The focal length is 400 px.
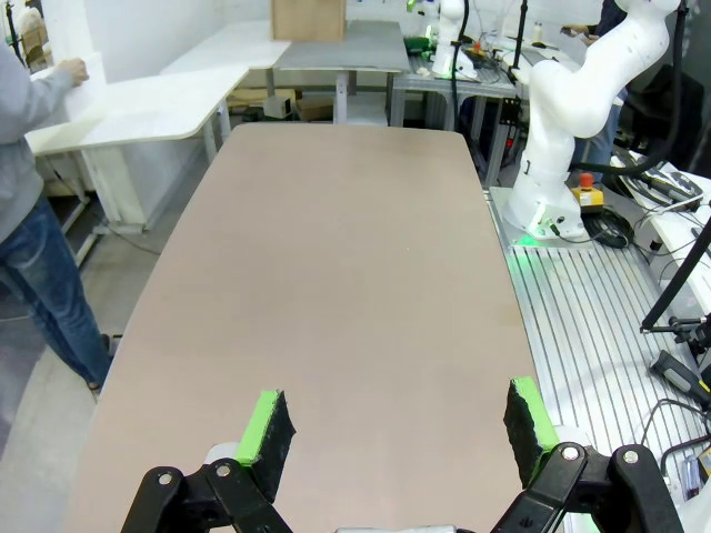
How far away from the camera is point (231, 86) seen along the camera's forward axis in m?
1.26

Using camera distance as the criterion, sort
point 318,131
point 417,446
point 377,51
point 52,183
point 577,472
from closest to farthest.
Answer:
1. point 577,472
2. point 417,446
3. point 318,131
4. point 377,51
5. point 52,183

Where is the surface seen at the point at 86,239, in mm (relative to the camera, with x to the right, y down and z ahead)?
(-1590, -208, 2007)

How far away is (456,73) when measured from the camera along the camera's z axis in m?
1.74

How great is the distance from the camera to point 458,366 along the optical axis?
520 mm

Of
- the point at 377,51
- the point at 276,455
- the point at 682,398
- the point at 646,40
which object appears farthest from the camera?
the point at 377,51

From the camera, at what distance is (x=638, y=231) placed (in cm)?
95.3

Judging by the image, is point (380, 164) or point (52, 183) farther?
point (52, 183)

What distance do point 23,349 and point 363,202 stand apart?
187.2cm

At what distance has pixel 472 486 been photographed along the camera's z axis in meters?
0.41

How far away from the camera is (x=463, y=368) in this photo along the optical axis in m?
0.52

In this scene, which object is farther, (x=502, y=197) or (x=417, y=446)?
(x=502, y=197)

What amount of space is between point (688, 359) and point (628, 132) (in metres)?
2.53

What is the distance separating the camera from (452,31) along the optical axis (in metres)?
1.63

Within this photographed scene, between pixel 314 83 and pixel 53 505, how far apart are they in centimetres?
259.1

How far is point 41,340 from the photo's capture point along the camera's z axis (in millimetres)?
1533

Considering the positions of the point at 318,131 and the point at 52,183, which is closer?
the point at 318,131

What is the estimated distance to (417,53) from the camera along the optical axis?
6.794ft

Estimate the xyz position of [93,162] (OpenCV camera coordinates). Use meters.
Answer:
(-1.334, -0.570, 1.701)

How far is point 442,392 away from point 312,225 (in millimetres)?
373

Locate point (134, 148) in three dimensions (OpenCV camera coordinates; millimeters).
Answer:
(-1131, -646, 1786)

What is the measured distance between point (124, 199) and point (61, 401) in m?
1.09
